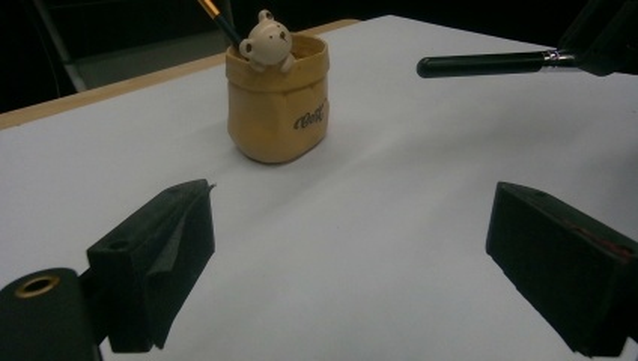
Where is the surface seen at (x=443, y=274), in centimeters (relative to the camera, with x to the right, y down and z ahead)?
(6.8, 5.1, 17.9)

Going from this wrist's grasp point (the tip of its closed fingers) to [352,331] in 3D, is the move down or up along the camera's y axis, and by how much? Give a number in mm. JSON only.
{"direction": "down", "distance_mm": 64}

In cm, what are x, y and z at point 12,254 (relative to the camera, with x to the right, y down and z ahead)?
(-18.0, 4.3, 19.0)

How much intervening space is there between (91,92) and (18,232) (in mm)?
279

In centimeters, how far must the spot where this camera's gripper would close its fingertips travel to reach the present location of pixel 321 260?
8.2

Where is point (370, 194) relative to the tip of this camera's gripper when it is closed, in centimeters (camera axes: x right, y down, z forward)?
(2.6, 0.2, 11.7)

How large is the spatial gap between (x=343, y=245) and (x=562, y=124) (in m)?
0.26

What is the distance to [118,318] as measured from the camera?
0.06 meters

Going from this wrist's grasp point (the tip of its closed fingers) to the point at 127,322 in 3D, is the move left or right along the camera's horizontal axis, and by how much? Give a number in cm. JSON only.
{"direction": "left", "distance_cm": 4.7}

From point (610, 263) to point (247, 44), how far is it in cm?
19.1

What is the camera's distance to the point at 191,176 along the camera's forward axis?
9.75 inches

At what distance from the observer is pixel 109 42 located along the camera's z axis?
4.631 feet

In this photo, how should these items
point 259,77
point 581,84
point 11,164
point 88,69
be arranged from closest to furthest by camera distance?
point 259,77 < point 11,164 < point 581,84 < point 88,69

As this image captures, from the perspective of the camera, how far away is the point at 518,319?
15.9 centimetres

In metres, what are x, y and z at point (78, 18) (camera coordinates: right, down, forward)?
(-0.974, -0.658, 1.310)

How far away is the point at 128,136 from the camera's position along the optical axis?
29.3cm

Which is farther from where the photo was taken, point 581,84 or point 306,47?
point 581,84

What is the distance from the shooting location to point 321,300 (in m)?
0.17

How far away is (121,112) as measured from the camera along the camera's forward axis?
1.085ft

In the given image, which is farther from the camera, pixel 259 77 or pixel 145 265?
pixel 259 77

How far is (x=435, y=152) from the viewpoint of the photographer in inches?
10.66

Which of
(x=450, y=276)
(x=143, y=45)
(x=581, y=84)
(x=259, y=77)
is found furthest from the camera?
(x=143, y=45)

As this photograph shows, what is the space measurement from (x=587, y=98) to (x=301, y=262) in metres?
0.36

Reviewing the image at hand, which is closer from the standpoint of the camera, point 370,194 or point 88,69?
point 370,194

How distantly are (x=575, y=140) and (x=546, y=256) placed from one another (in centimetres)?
27.5

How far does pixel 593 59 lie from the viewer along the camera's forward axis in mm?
186

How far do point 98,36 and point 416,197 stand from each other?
1.65 meters
